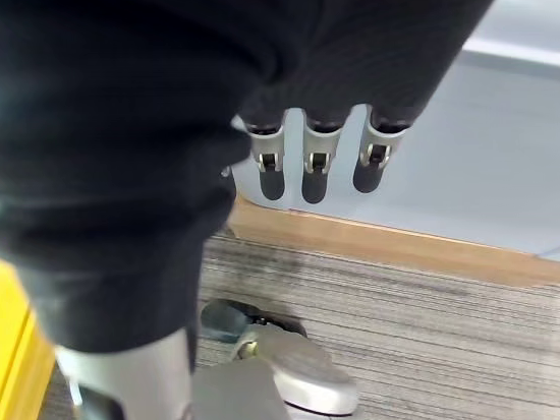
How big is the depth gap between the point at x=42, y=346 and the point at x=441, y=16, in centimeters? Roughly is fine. about 29 cm
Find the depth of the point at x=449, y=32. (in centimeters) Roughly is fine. about 7 cm
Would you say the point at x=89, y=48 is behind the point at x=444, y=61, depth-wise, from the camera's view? no
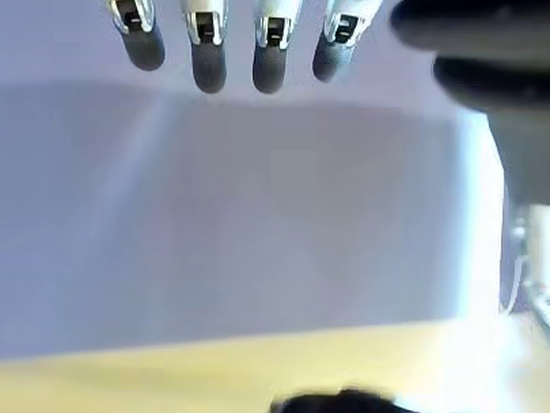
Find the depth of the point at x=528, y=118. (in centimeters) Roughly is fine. about 7 cm
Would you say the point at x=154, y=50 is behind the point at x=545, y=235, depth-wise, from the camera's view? yes
